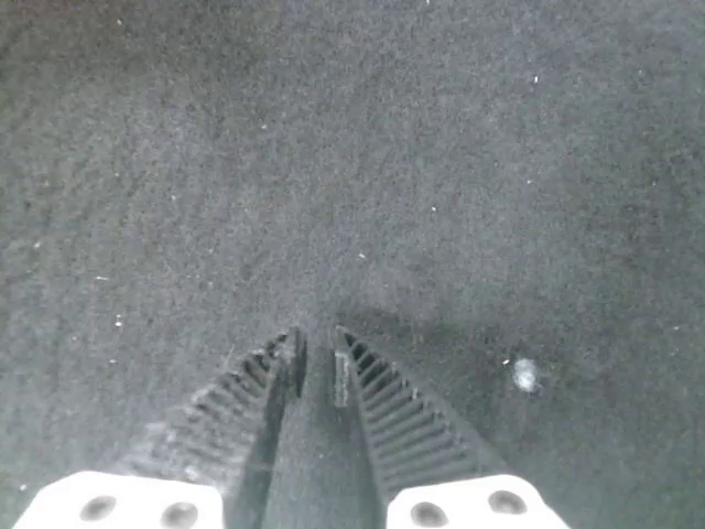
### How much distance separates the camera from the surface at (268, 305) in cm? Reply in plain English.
The depth of the surface at (268, 305) is 14.9 centimetres.

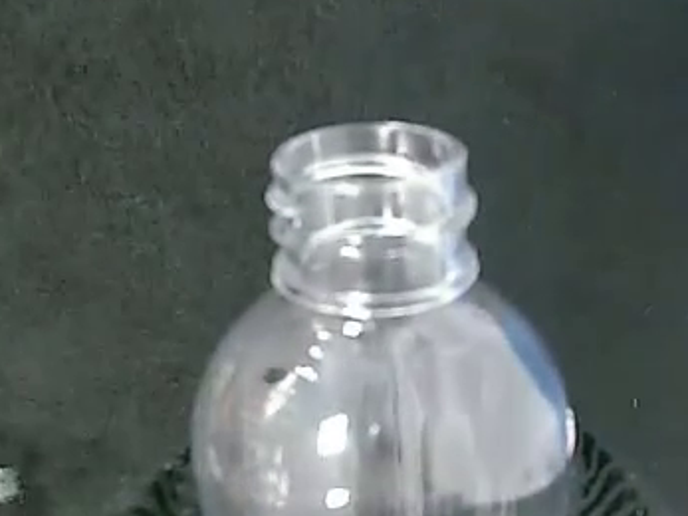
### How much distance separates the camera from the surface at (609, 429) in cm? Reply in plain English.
The depth of the surface at (609, 429) is 26.2 centimetres.

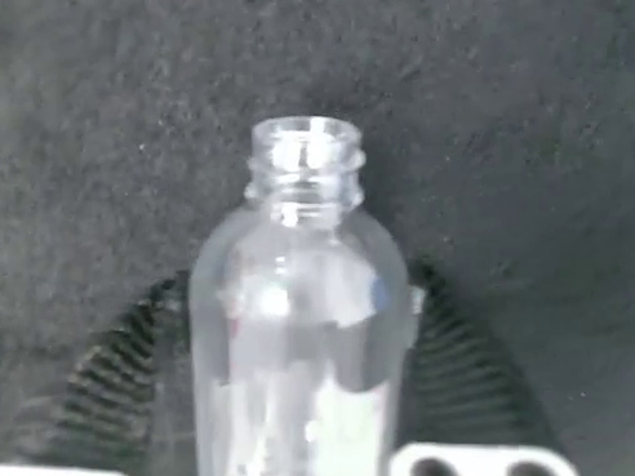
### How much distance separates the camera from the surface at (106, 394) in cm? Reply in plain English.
The depth of the surface at (106, 394) is 9.3 centimetres.

